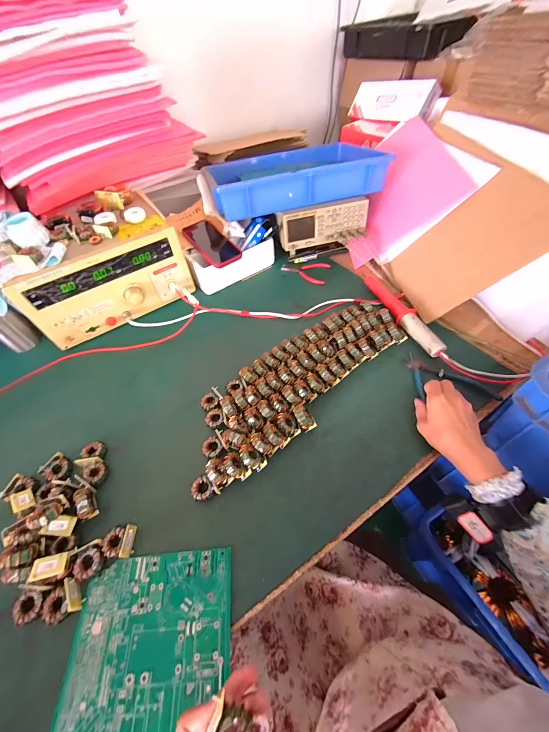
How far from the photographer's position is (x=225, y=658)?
30.5 cm

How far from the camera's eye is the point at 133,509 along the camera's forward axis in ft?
1.340

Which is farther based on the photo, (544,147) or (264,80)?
(264,80)

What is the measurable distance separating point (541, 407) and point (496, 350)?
8.15 inches

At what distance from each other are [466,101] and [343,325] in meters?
0.583

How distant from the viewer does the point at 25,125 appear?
53.3 centimetres

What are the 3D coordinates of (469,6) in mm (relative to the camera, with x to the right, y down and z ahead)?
(571, -1060, 806)

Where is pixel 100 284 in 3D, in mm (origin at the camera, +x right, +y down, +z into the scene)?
(-346, -163, 547)

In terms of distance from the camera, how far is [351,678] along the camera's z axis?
0.363m

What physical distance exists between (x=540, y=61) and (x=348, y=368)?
2.110 feet

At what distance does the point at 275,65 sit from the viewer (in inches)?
38.72

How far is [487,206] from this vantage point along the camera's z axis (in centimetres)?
54.0

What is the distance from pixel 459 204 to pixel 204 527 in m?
0.759

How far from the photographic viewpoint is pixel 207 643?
0.313m

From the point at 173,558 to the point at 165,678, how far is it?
0.104 m

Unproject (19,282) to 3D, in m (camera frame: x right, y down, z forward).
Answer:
(-0.443, -0.146, 0.479)

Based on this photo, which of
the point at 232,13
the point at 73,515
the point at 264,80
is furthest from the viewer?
the point at 264,80

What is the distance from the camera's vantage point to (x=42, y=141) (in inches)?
22.31

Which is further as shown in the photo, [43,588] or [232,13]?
[232,13]

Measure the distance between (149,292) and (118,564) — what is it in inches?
19.44

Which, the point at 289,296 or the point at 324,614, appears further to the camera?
the point at 289,296

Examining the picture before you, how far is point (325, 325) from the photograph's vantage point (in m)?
0.562

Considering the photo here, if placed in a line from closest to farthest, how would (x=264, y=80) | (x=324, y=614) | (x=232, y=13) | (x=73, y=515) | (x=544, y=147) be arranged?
(x=73, y=515), (x=324, y=614), (x=544, y=147), (x=232, y=13), (x=264, y=80)
